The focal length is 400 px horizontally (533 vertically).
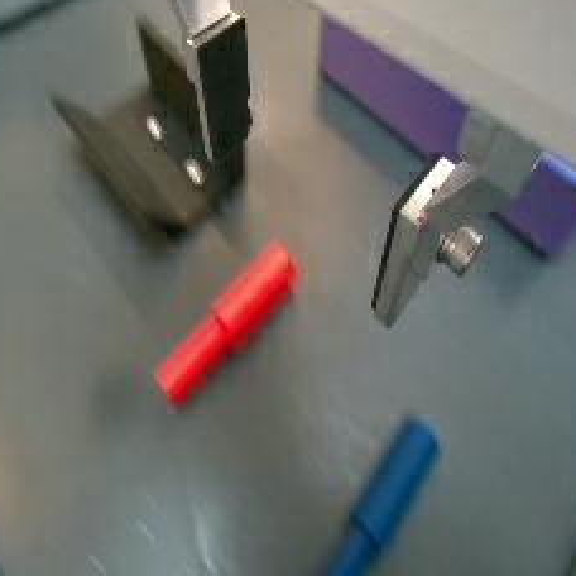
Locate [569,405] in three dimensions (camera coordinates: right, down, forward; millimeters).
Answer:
(177, 55, 248)

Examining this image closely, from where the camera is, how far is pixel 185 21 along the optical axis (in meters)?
0.142

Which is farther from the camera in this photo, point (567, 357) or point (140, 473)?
point (567, 357)

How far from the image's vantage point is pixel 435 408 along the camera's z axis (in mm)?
242

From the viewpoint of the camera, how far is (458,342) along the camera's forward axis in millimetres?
262

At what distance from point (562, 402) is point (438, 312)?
0.084 meters

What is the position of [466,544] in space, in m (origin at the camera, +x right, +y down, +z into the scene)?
(0.096, 0.104, 0.212)

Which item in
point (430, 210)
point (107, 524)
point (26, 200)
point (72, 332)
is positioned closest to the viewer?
point (430, 210)

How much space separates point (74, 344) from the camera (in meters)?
0.246

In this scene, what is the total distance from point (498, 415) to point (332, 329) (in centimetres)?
10.9

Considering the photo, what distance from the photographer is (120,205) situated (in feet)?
0.962

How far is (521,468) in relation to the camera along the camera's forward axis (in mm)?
230

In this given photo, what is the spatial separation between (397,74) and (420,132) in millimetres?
39

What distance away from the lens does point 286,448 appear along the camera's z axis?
0.227 metres

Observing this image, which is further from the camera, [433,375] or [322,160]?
[322,160]

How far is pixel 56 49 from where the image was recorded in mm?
366

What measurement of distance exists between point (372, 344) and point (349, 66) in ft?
0.620

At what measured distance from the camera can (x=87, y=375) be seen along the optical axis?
23.8 cm

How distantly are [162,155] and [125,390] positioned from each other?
0.143m

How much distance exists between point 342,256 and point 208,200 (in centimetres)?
10.3

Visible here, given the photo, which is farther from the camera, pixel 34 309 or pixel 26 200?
pixel 26 200

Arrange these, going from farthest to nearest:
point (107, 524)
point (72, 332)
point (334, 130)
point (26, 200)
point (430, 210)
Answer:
point (334, 130)
point (26, 200)
point (72, 332)
point (107, 524)
point (430, 210)

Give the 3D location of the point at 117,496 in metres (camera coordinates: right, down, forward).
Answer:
(-0.093, 0.085, 0.211)
